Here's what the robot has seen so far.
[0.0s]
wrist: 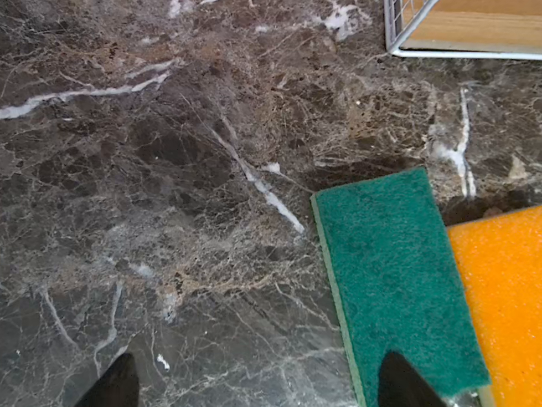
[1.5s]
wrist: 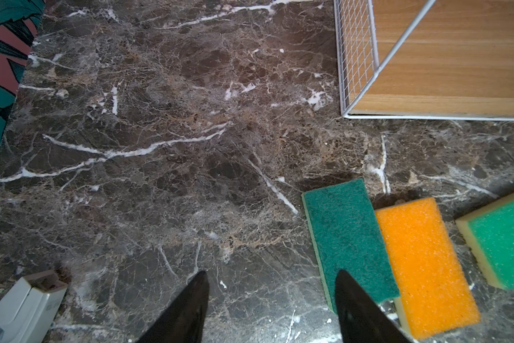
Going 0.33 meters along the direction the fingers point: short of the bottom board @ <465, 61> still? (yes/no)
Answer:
no
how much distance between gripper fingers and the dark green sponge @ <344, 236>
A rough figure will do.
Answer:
Measured at the fingertips, my distance to the dark green sponge @ <344, 236> is 0.14 meters.
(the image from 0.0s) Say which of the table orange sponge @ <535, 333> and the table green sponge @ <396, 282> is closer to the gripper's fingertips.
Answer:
Of the table orange sponge @ <535, 333> and the table green sponge @ <396, 282>, the one the claw is nearest to is the table green sponge.
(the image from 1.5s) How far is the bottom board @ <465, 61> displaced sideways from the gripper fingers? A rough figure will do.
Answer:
Taken left-right from the claw, the bottom board @ <465, 61> is located 0.27 meters to the right.
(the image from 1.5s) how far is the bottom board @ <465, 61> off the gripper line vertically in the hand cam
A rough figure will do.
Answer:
Relative to where the jaws point in the wrist view, the bottom board @ <465, 61> is 0.09 meters up.
